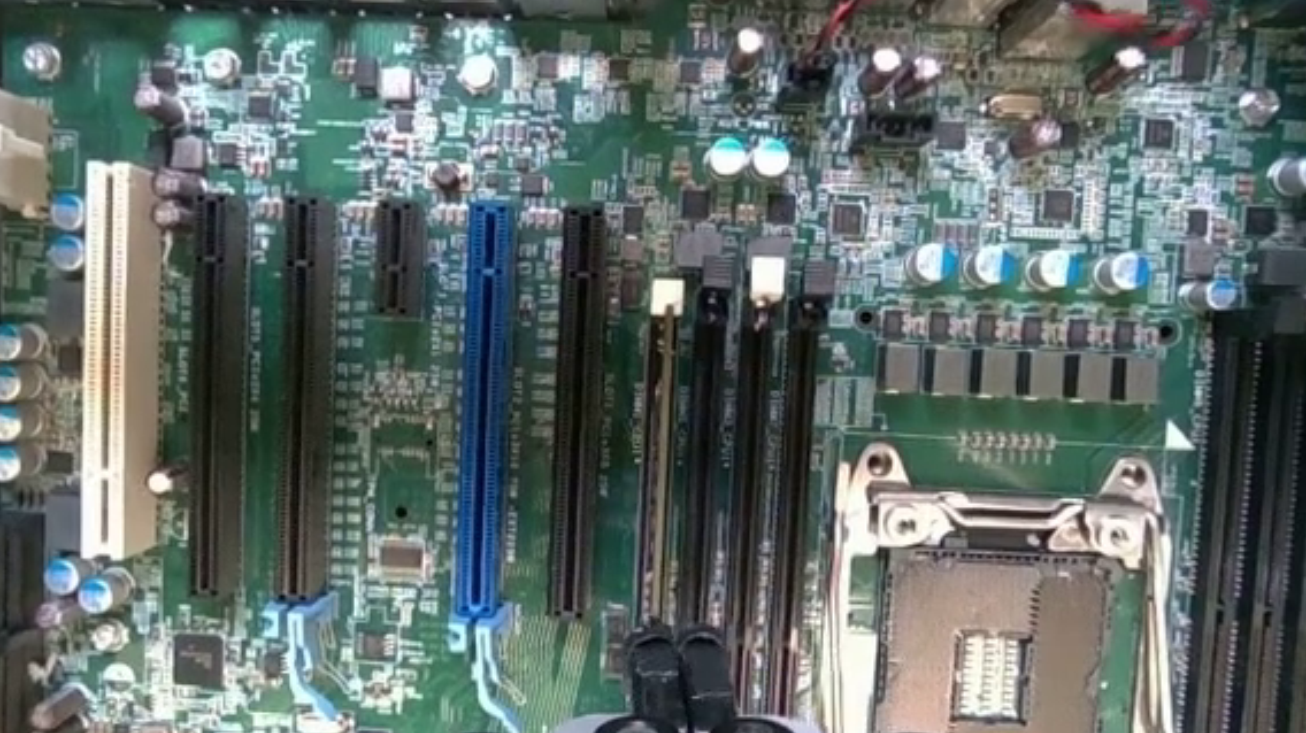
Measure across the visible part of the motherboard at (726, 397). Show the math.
Actual span ~ 27.0 cm
Endpoints: (1, 450), (1207, 363)
Apparent span = sqrt((1207 - 1)**2 + (450 - 363)**2) = 1209 px
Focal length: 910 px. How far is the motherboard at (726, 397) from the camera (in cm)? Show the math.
Distance from the camera = focal length * actual span / apparent span = 910 * 27.0 / 1209 = 20.3 cm
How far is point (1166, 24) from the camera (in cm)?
19.5
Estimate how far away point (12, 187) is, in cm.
19.3
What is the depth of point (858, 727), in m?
0.204
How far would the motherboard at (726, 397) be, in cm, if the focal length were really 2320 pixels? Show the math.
Distance from the camera = focal length * actual span / apparent span = 2320 * 27.0 / 1209 = 51.8 cm
